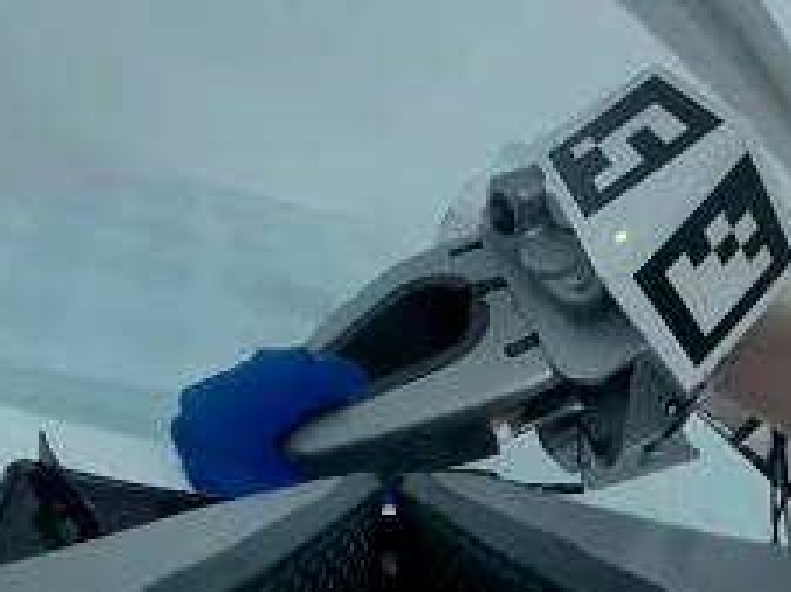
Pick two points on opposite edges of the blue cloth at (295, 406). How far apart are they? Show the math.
Real size ~ 7.5 cm
Edge pixels: (182, 466), (362, 371)
Size in the image = sqrt((362 - 182)**2 + (466 - 371)**2) = 204 px
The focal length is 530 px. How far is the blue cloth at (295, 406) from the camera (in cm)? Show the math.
Distance = focal length * real size / size in the image = 530 * 7.5 / 204 = 19.5 cm
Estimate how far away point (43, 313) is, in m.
0.342
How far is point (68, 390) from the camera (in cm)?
29.1
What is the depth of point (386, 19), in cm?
75.2
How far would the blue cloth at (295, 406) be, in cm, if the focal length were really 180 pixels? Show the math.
Distance = focal length * real size / size in the image = 180 * 7.5 / 204 = 6.6 cm
